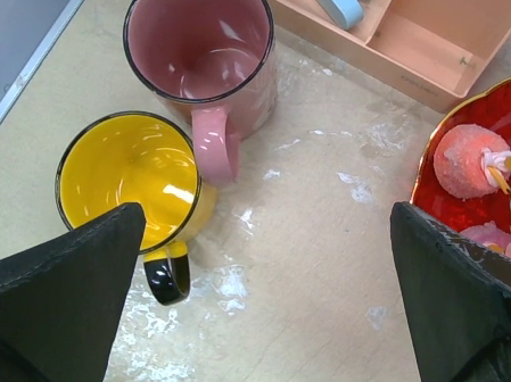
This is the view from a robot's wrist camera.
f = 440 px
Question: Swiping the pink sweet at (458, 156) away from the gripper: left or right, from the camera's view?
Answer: right

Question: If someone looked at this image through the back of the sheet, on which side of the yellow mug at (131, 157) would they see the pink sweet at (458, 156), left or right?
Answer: left

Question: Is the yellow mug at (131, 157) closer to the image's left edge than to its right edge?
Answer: yes

